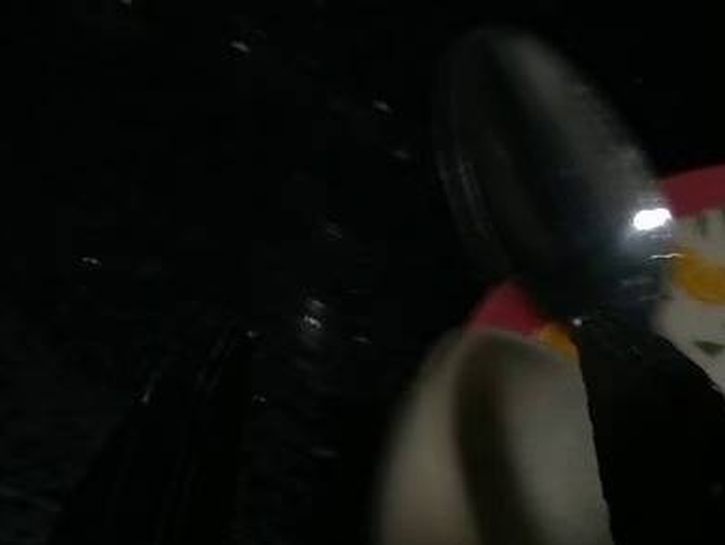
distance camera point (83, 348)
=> 17.4 centimetres
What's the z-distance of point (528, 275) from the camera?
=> 18.3 centimetres
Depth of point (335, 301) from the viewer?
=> 18.6 centimetres
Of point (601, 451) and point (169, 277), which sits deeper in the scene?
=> Point (169, 277)
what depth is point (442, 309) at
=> 18.7 centimetres
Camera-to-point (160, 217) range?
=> 19.4 centimetres
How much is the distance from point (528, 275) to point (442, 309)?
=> 2.2 centimetres
